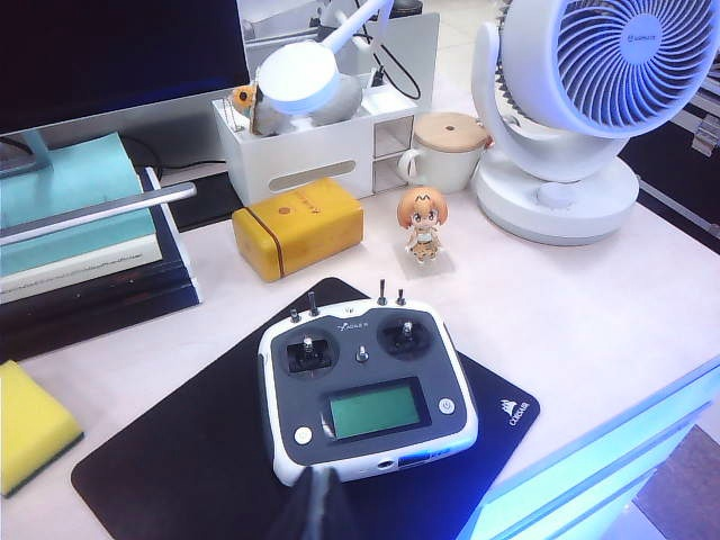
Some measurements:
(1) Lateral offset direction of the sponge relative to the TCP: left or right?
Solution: Pretty sure it's left.
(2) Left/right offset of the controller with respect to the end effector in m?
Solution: Just about 0.004 m right.
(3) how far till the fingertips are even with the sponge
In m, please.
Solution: It's 0.237 m.
